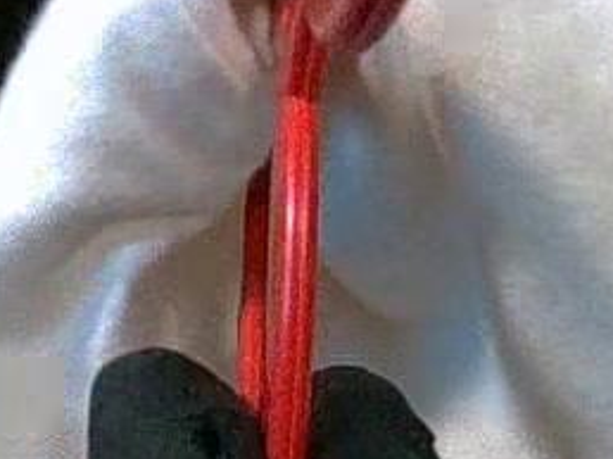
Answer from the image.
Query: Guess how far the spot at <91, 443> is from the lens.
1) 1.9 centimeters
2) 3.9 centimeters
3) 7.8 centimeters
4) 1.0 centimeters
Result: 3
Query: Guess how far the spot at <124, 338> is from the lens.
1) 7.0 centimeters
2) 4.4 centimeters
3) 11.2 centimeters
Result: 3
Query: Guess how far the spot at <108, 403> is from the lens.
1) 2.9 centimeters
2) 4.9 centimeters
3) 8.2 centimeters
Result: 3
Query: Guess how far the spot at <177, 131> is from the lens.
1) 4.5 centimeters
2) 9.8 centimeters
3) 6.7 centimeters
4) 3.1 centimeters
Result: 2
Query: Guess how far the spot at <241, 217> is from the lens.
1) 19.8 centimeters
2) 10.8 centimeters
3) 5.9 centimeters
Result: 2
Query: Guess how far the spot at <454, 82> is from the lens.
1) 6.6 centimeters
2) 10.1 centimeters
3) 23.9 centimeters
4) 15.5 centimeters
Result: 2
